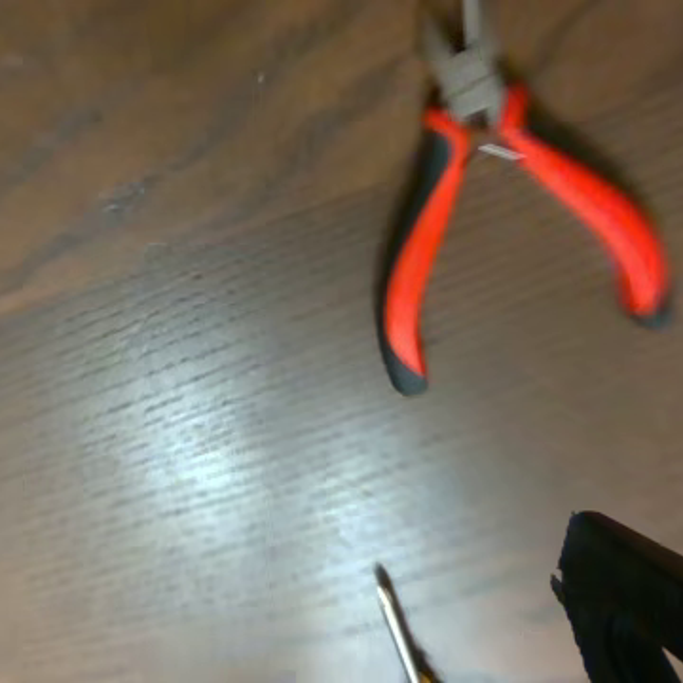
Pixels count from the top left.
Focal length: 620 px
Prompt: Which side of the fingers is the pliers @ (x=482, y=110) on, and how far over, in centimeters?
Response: 5.7 cm right.

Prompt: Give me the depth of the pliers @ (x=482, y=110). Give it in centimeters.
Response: Approximately 15.8 cm.

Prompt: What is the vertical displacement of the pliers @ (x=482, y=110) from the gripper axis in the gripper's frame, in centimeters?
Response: 5.9 cm up.

